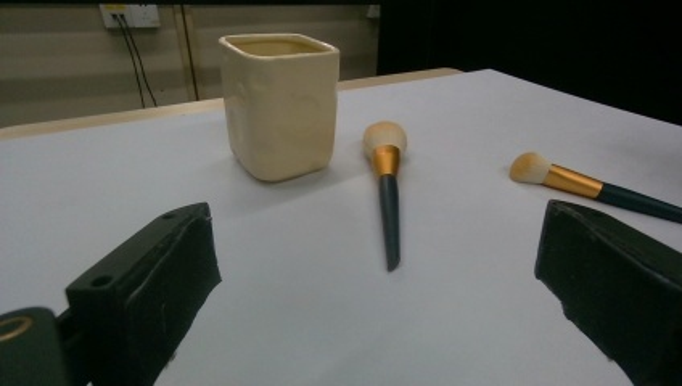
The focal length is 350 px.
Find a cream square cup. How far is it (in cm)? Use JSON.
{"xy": [279, 102], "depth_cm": 26.4}
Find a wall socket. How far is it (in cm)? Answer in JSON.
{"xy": [129, 15], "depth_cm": 118.5}
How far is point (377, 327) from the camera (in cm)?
19.6
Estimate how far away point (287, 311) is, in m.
0.20
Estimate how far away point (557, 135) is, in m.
0.45
